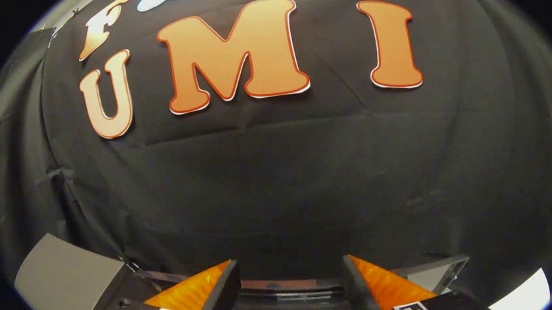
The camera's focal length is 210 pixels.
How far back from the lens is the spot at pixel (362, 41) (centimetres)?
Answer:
43.0 centimetres
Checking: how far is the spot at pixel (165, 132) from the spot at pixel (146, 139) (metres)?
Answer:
0.082 metres
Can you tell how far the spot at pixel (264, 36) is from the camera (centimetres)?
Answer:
44.2 centimetres
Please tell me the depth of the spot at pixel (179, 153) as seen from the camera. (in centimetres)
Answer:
56.9 centimetres
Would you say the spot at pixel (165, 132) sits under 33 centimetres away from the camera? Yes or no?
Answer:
no
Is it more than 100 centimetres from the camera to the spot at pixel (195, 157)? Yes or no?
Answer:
no
